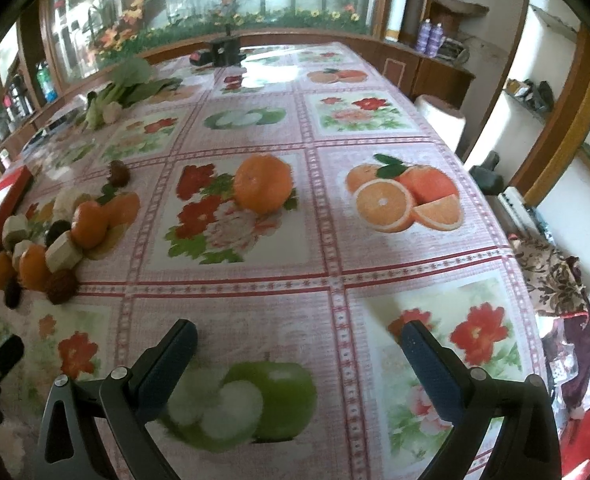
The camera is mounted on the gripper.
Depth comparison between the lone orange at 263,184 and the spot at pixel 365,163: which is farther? the spot at pixel 365,163
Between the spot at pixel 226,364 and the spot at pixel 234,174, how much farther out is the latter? ~7.3 cm
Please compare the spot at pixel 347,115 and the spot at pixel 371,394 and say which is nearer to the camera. the spot at pixel 371,394
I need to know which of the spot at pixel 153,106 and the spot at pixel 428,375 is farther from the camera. the spot at pixel 153,106
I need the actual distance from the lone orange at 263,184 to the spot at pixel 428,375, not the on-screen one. ~12.4 cm
